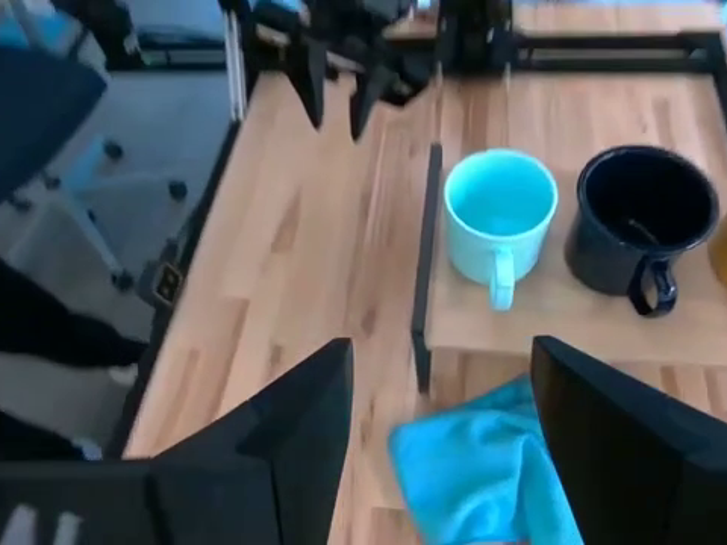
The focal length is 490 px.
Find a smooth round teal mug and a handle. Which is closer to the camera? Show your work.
Smooth round teal mug: at (502, 186), depth: about 42.0 cm
Handle: at (650, 265), depth: about 36.5 cm
Depths: 36.5 < 42.0
Closer to the camera: handle
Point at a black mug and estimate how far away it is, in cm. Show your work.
Position in the image: (645, 218)
Endpoints: (601, 291), (670, 153)
Apparent size = sqrt((670 - 601)^2 + (291 - 153)^2) = 154 px
Physical size: about 12.3 cm
Depth = focal length * physical size / apparent size = 490 * 12.3 / 154 = 39.1 cm
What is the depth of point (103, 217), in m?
1.795
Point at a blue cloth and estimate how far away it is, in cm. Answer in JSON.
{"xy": [471, 456], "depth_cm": 48.6}
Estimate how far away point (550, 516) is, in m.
0.452
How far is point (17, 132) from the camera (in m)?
1.264
